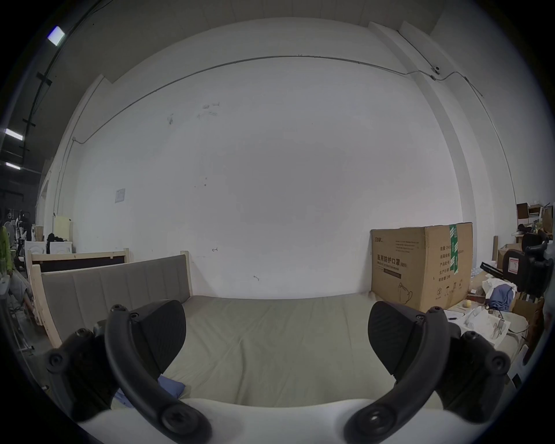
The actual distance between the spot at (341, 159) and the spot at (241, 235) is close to 1.03 meters.
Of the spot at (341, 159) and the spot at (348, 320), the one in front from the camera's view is the spot at (348, 320).
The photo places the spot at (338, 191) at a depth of 1.23 meters.
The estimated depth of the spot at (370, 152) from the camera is 1.23 meters.
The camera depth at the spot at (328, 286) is 1.18 meters.
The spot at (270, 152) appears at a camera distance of 1.28 meters.
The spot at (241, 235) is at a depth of 1.25 meters.
